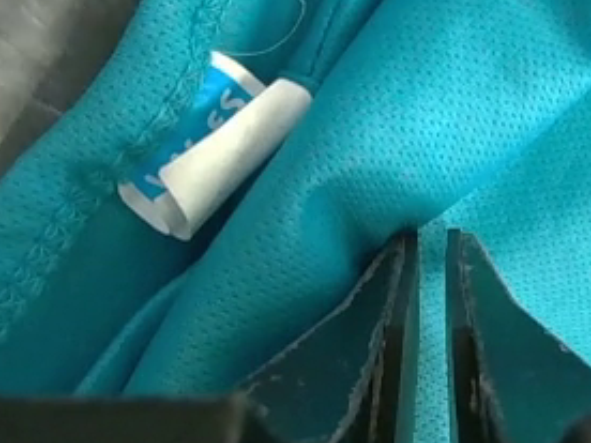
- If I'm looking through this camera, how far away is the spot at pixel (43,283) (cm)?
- I'd say 11.6 centimetres.
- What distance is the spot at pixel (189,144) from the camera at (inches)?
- I'd estimate 4.9 inches.
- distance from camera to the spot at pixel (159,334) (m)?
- 0.123 metres.
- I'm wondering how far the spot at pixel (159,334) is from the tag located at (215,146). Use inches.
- Just about 1.1 inches.
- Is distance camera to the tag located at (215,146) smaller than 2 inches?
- no
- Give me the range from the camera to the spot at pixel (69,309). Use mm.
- The camera is 119 millimetres from the spot at pixel (69,309).
